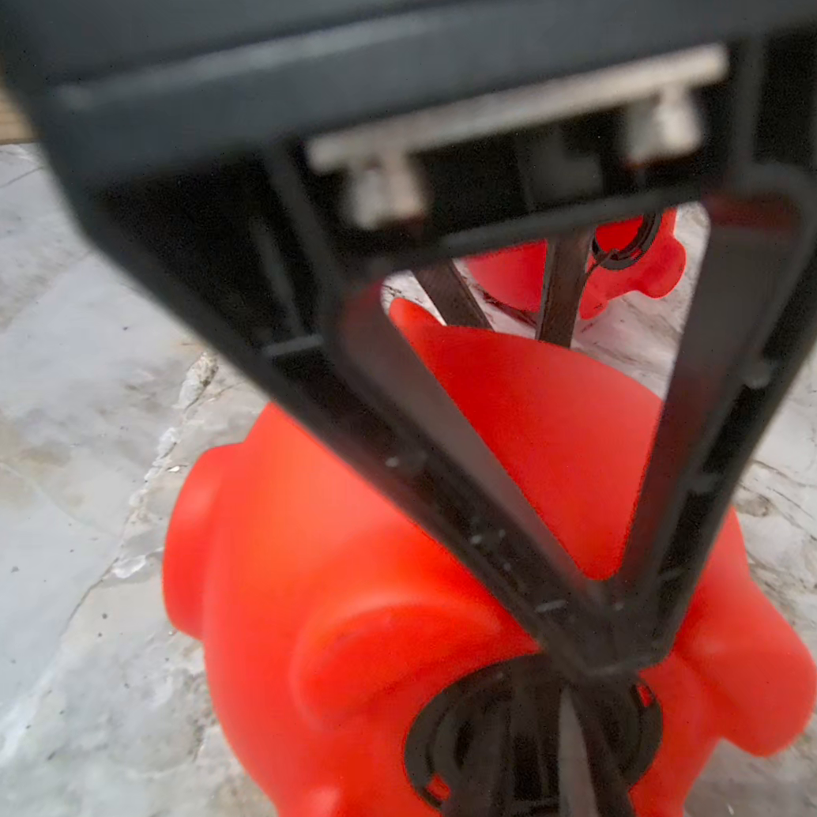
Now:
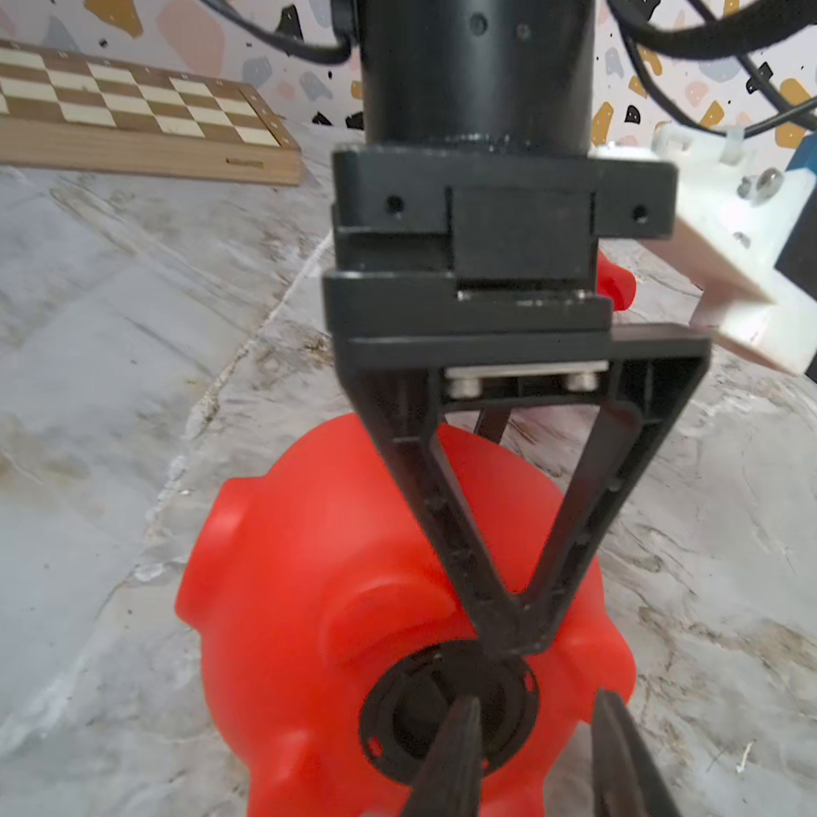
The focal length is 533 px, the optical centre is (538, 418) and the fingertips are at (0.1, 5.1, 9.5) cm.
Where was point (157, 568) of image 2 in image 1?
[139, 561]
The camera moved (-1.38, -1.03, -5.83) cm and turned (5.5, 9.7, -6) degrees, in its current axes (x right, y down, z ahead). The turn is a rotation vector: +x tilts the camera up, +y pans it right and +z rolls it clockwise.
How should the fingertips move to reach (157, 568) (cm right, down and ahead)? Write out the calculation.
Match in image 1: (139, 561)
Lens distortion: small
Without the rotation = (139, 561) rotated by (-5.5, -9.7, 6) degrees = (-60, 590)
Disparity in x = -60 − 157 = -217 px
Pixels from centre = -60 − 538 = -598 px
Depth = (focal length × move right − pixels from centre × move ahead) ÷ disparity = (533 × (-1.38) − (-598) × (-5.83)) ÷ (-217) = (-735.54 − 3486.34) ÷ (-217) = -4221.88 ÷ (-217) = 19.5 cm
Right of the camera ≈ -14.0 cm
Down from the camera ≈ 5.1 cm
From the fingertips = (right, down, depth) − fingertips = (-14.0, 5.1, 19.5) − (0.1, 5.1, 9.5) = (-14.1, 0.0, 10.0) cm
Would the fingertips close on that exact spot? no
